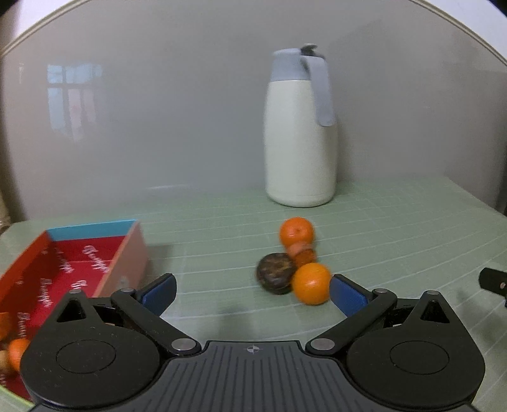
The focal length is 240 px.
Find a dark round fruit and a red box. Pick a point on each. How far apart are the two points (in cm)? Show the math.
Dark round fruit: at (275, 271), depth ≈ 21.5 cm
Red box: at (103, 258), depth ≈ 26.4 cm
Offset in the image plane ≈ 21.9 cm
Depth offset = 26.4 − 21.5 = 4.9 cm
Distance = √(offset in the image plane² + depth offset²) = √(21.9² + 4.9²) = 22.4 cm
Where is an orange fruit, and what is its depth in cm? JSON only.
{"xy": [312, 278], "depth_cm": 19.0}
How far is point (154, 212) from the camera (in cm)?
40.2
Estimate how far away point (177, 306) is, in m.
0.21
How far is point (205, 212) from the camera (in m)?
0.39
